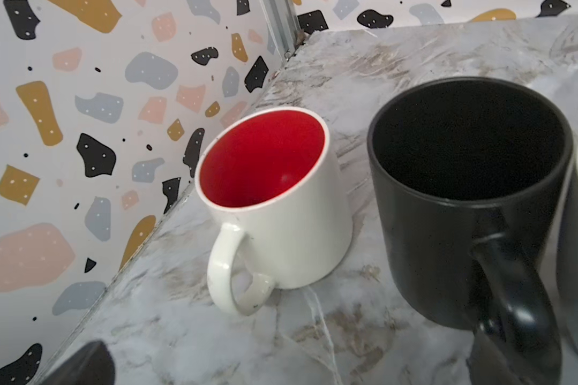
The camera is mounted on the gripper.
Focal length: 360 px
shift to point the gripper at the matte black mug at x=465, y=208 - 6 centimetres to the right; 1 centimetre up
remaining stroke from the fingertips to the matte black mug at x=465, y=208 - 5 centimetres
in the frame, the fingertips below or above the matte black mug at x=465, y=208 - below
